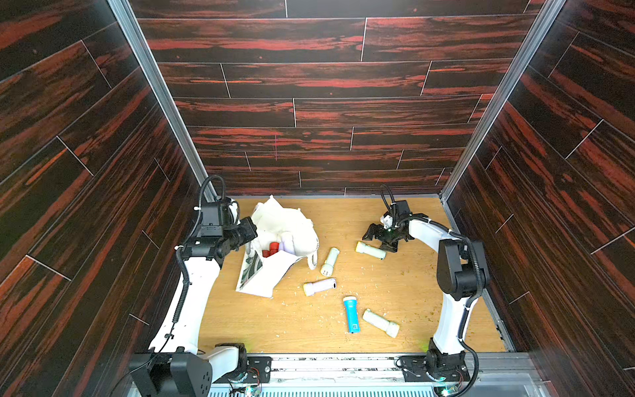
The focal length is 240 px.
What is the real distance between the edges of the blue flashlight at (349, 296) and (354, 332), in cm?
11.7
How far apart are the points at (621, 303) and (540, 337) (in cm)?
26.4
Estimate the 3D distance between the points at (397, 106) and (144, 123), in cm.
86.3
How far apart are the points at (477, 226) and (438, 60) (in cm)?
64.3
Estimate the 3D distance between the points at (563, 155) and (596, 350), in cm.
49.0
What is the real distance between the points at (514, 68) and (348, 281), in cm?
90.4
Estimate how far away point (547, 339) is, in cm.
70.8
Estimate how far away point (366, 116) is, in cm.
91.1
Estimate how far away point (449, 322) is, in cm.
60.1
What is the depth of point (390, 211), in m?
0.86
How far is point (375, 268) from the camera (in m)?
0.97
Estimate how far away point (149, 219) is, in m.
0.81
